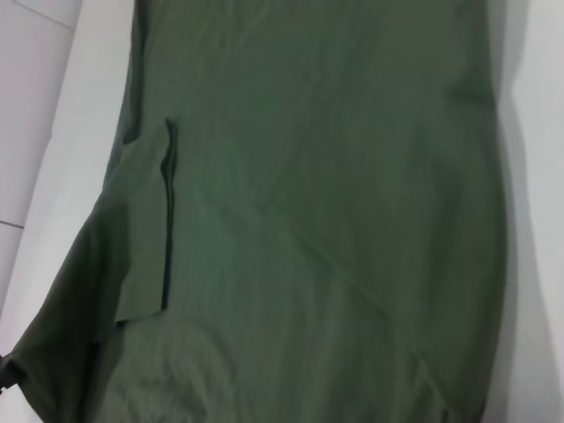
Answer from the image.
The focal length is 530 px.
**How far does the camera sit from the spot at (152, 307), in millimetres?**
436 mm

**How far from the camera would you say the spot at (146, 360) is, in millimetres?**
420 mm

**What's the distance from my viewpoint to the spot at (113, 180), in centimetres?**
54.6 cm

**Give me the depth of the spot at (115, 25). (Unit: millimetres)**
786 mm

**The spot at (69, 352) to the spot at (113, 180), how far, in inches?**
6.7 in

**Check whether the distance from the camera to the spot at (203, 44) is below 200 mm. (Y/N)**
N

